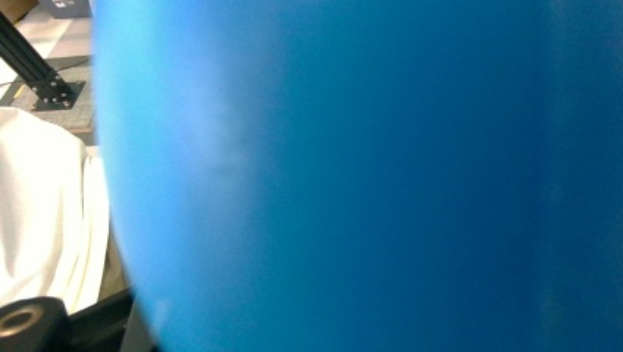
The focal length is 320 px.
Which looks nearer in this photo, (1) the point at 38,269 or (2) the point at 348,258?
(2) the point at 348,258

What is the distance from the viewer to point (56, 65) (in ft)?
5.464

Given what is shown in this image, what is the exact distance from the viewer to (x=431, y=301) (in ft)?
0.148

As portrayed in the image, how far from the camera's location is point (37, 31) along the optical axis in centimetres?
188.1

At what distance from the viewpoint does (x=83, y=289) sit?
302mm

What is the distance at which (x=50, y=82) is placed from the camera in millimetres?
1429

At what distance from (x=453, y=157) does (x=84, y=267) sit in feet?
1.218

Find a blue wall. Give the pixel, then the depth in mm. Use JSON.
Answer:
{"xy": [368, 176], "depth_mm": 46}

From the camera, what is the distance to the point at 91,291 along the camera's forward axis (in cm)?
30.8

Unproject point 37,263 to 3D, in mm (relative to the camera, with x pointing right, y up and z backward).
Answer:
(-249, -80, -288)

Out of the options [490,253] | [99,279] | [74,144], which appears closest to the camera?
[490,253]

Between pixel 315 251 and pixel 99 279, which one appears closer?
pixel 315 251

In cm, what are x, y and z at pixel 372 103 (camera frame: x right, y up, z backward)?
(0.9, 1.0, -4.5)

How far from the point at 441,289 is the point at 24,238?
377 mm

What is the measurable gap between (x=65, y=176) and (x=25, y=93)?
1.623 metres

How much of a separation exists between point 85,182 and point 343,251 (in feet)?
1.312

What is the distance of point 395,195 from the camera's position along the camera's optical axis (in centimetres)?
4.5

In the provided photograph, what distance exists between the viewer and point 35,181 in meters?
0.327
